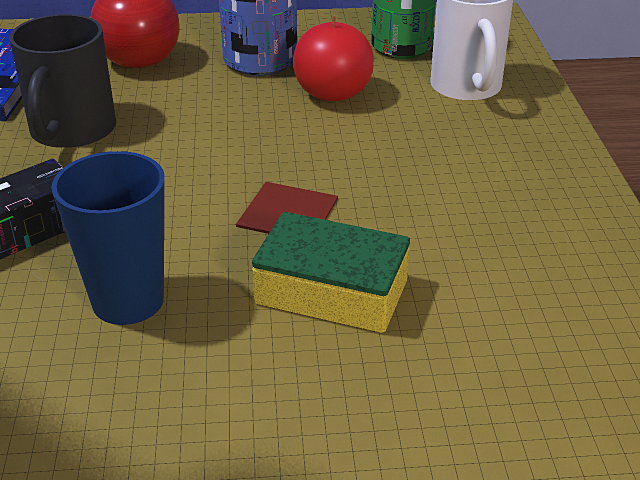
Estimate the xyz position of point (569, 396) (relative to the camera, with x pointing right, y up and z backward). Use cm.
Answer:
(15.0, -9.4, -56.3)

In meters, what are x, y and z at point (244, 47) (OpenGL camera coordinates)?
(-0.070, 0.178, -0.867)

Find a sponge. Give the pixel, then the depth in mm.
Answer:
(331, 271), 597 mm

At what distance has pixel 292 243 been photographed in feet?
2.034

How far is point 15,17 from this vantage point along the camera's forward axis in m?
1.330

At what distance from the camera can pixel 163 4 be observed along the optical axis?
865 mm

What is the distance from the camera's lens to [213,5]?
1.343 m

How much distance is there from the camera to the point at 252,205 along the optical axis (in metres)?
0.716

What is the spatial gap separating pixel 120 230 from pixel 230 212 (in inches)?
6.46

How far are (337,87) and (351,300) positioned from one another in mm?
278

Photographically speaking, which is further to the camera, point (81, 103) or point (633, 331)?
point (81, 103)

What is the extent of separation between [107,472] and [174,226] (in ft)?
0.748

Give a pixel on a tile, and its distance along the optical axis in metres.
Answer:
(284, 201), 0.720 metres

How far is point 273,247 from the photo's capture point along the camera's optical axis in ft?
2.022

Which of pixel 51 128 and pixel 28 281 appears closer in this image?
pixel 28 281

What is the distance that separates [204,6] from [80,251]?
840 millimetres

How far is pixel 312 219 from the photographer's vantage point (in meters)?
0.641

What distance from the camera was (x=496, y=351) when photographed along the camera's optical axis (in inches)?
23.36

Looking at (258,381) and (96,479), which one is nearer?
(96,479)
